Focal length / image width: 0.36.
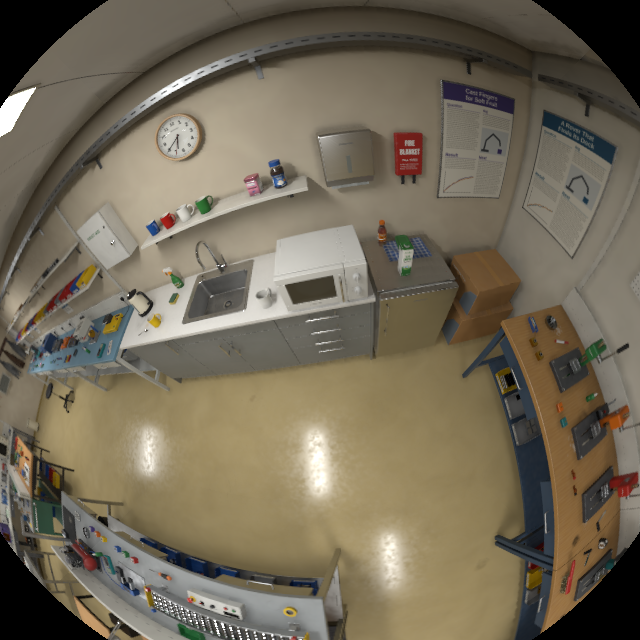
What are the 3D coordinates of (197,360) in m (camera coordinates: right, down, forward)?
(-1.062, 0.351, 1.793)

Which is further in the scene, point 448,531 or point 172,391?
point 172,391

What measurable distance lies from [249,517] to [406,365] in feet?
6.30

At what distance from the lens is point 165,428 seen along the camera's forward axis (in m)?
1.93

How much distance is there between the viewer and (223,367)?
1.92 meters

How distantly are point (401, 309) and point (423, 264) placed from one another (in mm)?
355

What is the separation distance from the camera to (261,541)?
48.32 inches

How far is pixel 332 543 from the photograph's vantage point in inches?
46.24

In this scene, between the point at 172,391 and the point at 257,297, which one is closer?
the point at 257,297

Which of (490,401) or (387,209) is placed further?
(490,401)

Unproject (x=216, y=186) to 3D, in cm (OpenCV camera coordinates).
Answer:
(-65.3, -84.3, 119.1)

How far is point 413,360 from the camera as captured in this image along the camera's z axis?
6.364 feet

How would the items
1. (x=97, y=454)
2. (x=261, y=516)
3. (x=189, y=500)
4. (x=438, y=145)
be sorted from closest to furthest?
(x=438, y=145)
(x=261, y=516)
(x=189, y=500)
(x=97, y=454)

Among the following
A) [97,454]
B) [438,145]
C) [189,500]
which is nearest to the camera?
[438,145]

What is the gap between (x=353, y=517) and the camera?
1.29m

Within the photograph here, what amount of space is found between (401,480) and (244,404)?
151.7cm

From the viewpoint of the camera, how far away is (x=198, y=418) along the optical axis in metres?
1.96

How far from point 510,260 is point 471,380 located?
3.813 ft

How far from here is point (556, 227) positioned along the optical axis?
2.973 feet

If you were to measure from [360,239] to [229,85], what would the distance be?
54.61 inches

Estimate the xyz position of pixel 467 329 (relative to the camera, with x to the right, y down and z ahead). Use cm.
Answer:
(128.7, 8.3, 173.6)

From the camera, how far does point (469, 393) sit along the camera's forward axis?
5.405 feet

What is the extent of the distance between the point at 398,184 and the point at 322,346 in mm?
1288
